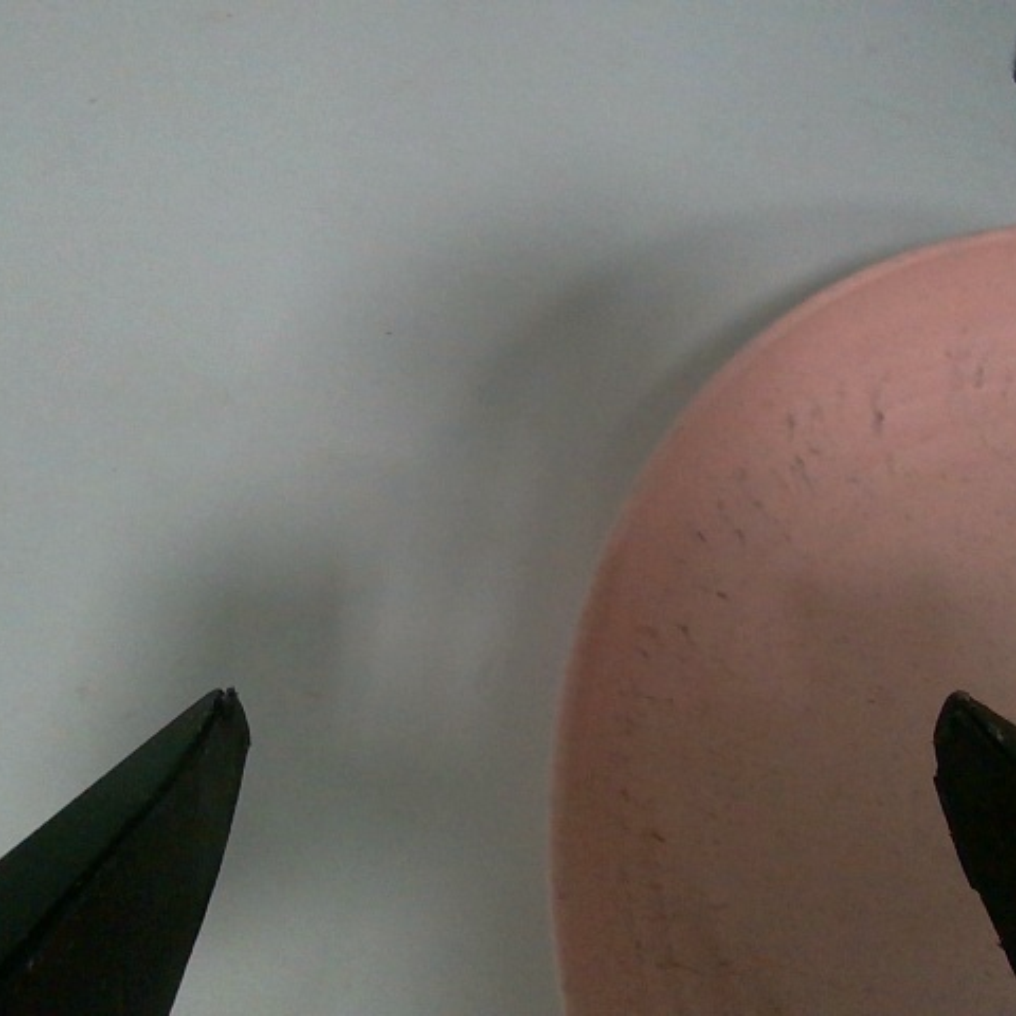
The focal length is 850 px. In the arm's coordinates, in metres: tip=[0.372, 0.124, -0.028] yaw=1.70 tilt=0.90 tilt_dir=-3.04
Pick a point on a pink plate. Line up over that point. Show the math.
Pink plate: pixel (909, 506)
Where the gripper would land: (538, 735)
Gap right in the picture ~ 0.078 m
Gap up in the picture ~ 0.050 m
Picture right, in the arm's axes = (cos(yaw), sin(yaw)) = (cos(1.70), sin(1.70)) = (-0.129, 0.992)
Picture up, in the arm's axes = (-sin(yaw), cos(yaw)) = (-0.992, -0.129)
Move = gap right * picture right + gap up * picture up = 0.078 * (-0.129, 0.992) + 0.050 * (-0.992, -0.129) = (-0.060, 0.071) m
Target = tip + move = (0.372, 0.124) + (-0.060, 0.071) = (0.312, 0.195) m
Length of the move = sqrt((-0.060)**2 + 0.071**2) = 0.093 m
Lined up before the move (within 0.02 m)? 0.093 >= 0.02, so no
